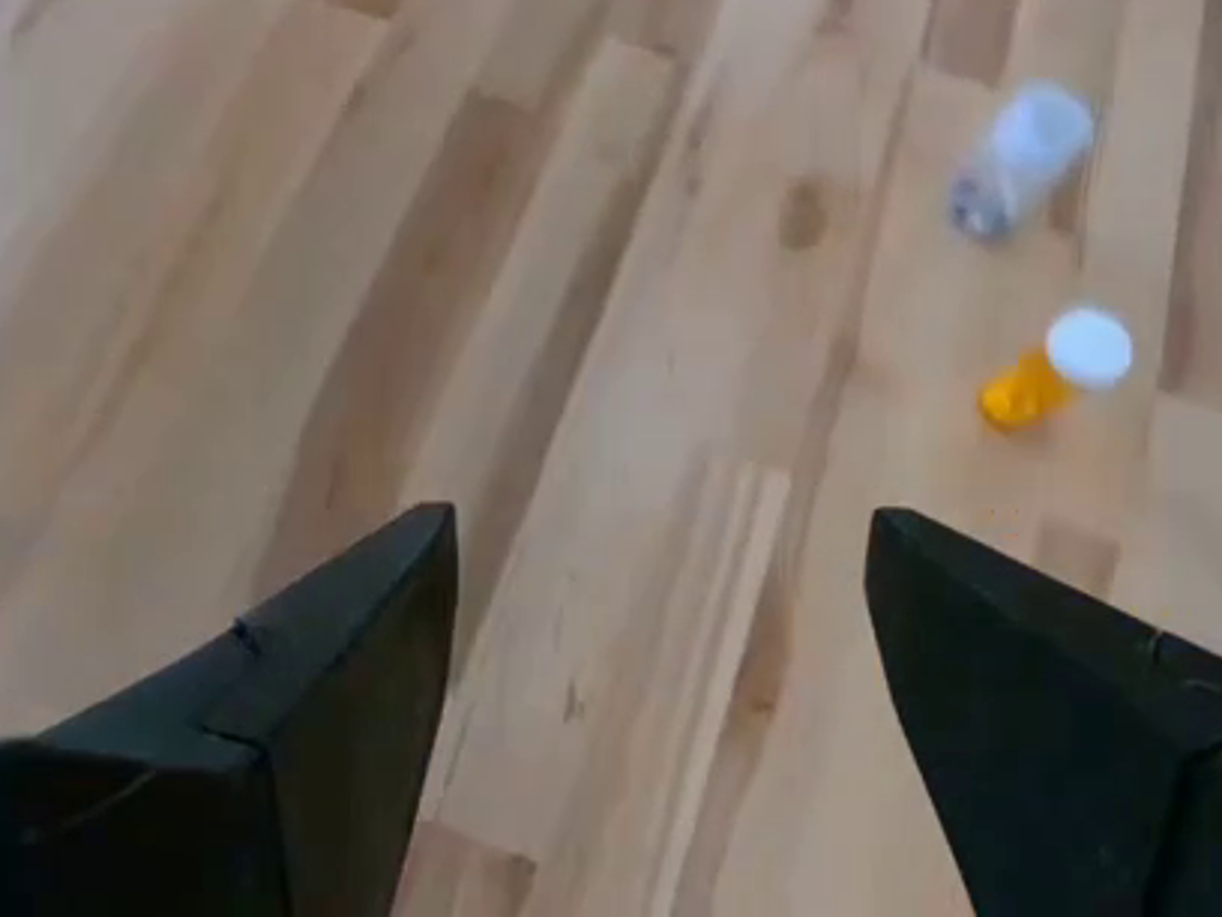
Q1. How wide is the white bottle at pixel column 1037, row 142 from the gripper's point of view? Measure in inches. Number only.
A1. 1.3

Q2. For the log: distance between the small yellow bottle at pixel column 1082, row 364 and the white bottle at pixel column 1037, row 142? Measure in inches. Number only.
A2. 3.6

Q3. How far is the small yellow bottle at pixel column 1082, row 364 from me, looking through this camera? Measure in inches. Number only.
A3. 12.7

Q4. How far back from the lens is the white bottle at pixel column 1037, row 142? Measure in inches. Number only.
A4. 14.2

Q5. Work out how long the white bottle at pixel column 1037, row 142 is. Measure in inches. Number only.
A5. 2.7

